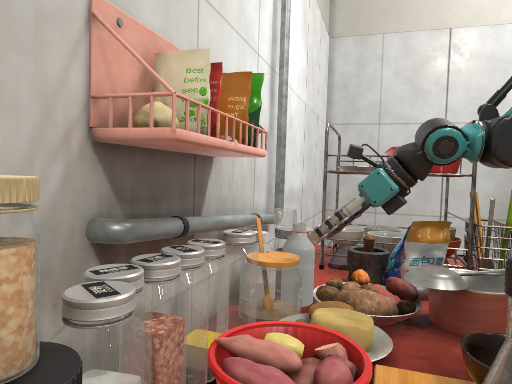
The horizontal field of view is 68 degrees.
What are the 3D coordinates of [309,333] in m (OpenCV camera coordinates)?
(0.069, 0.183, 0.490)

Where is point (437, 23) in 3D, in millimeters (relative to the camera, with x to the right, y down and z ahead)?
(869, -807, 1817)

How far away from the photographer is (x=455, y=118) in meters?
1.805

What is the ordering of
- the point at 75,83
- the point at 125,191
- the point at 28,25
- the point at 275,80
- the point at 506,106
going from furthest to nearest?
the point at 506,106
the point at 275,80
the point at 125,191
the point at 75,83
the point at 28,25

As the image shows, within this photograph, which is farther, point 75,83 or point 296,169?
point 296,169

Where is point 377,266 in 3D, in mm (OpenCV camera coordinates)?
(276, 169, 861)

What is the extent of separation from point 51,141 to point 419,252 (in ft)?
2.354

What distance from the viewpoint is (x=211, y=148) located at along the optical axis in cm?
43.2

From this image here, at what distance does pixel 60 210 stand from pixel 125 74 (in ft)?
0.540

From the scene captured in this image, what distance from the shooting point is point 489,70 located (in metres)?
1.755

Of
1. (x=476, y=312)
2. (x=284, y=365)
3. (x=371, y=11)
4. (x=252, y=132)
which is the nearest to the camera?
(x=284, y=365)

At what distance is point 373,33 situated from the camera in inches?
75.08

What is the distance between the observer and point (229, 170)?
0.726 m

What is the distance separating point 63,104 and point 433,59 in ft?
6.198

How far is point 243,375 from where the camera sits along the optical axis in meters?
0.364

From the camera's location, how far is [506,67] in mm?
1734

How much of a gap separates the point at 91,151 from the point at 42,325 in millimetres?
164

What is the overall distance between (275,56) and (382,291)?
0.642 m

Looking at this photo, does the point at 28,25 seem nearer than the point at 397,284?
Yes

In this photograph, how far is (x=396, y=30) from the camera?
1.874m

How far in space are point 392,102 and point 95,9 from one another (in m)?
1.756

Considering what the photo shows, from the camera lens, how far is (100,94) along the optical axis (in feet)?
1.239

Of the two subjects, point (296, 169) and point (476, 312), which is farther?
point (296, 169)
